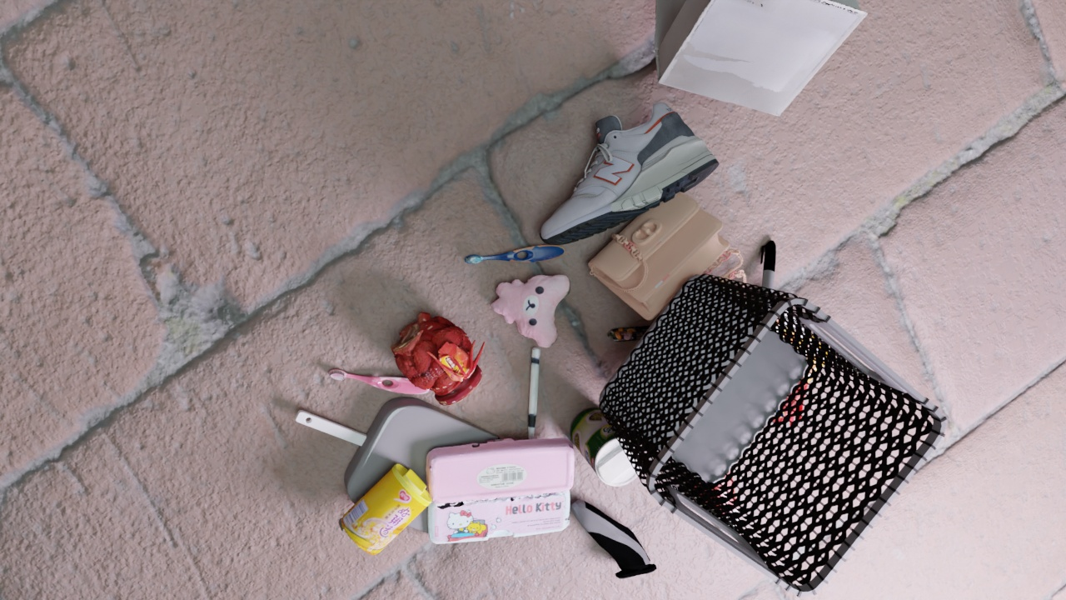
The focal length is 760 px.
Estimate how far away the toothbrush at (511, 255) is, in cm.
100.0
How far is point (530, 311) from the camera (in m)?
0.98
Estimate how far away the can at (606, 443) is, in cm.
103.0
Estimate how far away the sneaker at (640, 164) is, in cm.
97.5
